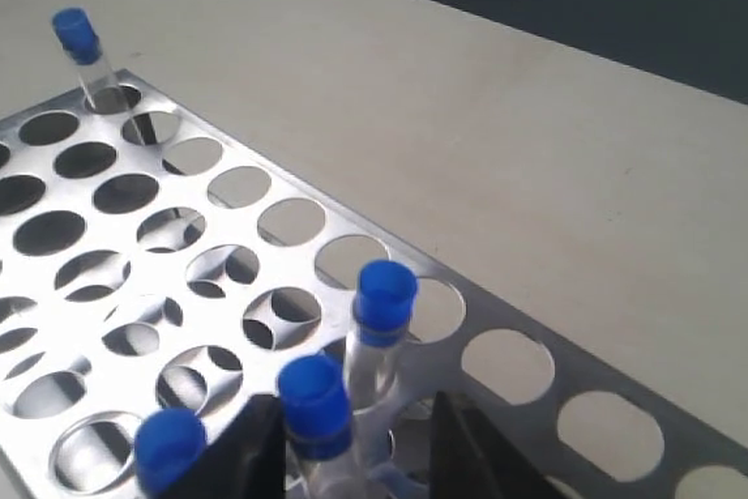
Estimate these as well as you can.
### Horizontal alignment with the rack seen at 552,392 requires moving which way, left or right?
right

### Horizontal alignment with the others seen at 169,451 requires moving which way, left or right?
left

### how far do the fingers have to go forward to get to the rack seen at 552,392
2.5 centimeters

